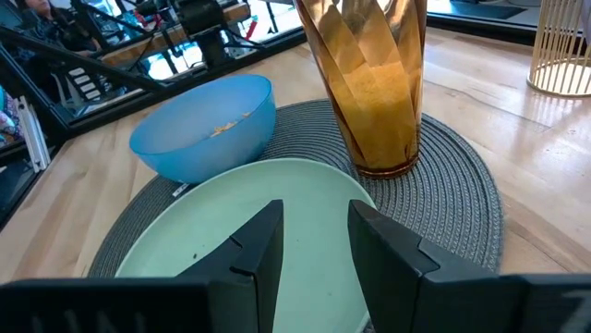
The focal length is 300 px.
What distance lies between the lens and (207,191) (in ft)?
0.899

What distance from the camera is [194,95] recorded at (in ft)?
1.335

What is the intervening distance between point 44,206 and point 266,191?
351 mm

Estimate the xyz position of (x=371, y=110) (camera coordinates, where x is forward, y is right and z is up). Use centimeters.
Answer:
(21.9, 5.7, 4.2)

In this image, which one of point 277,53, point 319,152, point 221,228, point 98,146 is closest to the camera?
point 221,228

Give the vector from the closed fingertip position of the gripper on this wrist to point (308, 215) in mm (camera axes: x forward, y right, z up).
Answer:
(141, 3, -21)

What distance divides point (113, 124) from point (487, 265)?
0.657 meters

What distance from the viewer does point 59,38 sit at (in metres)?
0.584

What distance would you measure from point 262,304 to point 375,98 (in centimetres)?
17.7

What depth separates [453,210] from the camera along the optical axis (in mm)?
217

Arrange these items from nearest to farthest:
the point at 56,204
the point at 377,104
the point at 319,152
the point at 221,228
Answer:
the point at 377,104 → the point at 221,228 → the point at 319,152 → the point at 56,204

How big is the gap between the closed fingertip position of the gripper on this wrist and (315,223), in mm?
135

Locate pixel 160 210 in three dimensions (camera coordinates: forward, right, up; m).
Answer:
(0.322, -0.142, -0.046)

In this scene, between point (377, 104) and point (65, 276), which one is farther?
point (65, 276)

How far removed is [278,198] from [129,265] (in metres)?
0.127

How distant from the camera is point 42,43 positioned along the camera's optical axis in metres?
0.532

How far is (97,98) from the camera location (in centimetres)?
64.7

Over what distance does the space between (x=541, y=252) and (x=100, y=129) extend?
2.301 feet

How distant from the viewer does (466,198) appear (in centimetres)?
22.2

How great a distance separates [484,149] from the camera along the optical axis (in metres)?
0.262

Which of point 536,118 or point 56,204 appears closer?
point 536,118

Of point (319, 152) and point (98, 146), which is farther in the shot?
point (98, 146)

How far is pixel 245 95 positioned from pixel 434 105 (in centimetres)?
23.2

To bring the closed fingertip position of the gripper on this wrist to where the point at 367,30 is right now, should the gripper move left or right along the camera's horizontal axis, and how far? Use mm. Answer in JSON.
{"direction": "right", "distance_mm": 36}

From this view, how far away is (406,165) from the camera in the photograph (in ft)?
0.832

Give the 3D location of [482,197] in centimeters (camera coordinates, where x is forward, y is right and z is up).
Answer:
(21.8, 13.8, -2.2)

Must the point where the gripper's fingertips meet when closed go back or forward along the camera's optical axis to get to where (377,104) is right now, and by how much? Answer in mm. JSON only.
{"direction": "forward", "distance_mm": 106}
